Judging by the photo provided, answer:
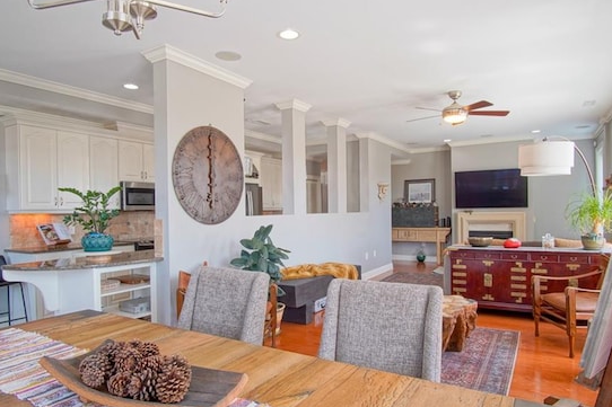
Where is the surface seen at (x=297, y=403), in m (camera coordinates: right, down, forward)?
(-0.02, 0.49, 0.96)

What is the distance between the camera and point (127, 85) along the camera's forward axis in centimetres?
404

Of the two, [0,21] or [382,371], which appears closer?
[382,371]

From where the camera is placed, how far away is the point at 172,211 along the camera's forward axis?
3278 millimetres

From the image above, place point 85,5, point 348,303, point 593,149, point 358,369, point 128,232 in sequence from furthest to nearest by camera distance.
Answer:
point 593,149
point 128,232
point 85,5
point 348,303
point 358,369

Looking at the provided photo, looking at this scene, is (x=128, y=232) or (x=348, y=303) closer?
(x=348, y=303)

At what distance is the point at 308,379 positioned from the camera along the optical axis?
3.57 ft

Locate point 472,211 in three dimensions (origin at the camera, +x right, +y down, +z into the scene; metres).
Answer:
(3.49, 0.17, 8.33)

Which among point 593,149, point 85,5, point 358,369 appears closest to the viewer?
point 358,369

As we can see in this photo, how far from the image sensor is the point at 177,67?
11.1 ft

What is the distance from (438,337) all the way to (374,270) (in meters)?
6.04

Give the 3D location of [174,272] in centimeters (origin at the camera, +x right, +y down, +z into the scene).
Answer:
(-108, 57, 326)

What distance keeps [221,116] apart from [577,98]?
4429 mm

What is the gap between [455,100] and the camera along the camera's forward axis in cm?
473

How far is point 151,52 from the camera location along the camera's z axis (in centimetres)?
328

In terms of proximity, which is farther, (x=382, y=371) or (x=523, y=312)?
(x=523, y=312)

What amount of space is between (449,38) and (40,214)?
192 inches

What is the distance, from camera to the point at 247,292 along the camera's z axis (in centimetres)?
165

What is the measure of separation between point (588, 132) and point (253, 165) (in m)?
6.37

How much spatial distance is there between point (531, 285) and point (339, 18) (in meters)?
3.41

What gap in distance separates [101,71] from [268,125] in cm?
279

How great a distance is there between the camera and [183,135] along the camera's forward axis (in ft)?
11.2

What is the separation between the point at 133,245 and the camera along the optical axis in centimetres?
516
